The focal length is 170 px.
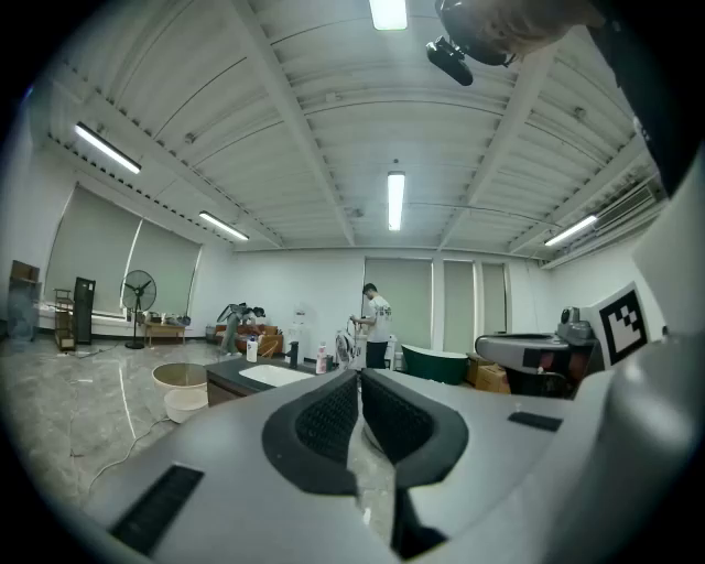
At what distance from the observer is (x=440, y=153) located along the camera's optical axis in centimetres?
137.3

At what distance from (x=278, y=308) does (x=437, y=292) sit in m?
3.667

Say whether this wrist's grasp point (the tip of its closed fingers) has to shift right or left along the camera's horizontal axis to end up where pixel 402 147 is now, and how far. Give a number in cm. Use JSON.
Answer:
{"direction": "right", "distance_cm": 48.7}

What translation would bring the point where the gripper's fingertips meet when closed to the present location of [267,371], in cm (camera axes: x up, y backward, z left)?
(-51.7, -81.8, 57.1)

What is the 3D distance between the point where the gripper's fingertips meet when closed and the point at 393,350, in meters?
2.930

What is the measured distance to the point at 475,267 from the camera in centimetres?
322.9

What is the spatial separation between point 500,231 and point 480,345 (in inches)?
148.28

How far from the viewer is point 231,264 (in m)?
4.327

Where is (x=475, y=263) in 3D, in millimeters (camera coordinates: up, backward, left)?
(449, -3235, -2713)

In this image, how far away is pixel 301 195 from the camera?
7.508 ft

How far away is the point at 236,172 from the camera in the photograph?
5.630ft

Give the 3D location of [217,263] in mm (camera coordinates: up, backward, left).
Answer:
(564, -3893, 3858)

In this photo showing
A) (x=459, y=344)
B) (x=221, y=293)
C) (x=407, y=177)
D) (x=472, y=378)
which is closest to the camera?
(x=407, y=177)

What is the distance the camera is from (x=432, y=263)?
345.1 centimetres

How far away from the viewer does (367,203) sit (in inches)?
89.40

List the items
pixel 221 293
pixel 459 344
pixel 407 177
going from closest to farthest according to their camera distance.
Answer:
pixel 407 177
pixel 459 344
pixel 221 293

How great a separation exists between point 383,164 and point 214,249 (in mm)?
4743

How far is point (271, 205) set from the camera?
2538 mm

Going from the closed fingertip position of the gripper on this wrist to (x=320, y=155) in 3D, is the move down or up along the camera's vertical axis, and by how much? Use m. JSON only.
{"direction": "up", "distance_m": 1.446}

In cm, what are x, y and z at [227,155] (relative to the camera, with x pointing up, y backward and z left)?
(156.1, -142.1, 154.4)

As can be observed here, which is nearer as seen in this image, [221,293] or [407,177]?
[407,177]

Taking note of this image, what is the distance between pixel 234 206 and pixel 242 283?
239.8 cm

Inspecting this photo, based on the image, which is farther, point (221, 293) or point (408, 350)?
point (221, 293)

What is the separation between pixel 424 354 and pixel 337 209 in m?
2.640

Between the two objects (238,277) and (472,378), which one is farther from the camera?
(238,277)

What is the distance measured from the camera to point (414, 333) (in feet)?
10.716

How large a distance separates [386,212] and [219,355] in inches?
166.08
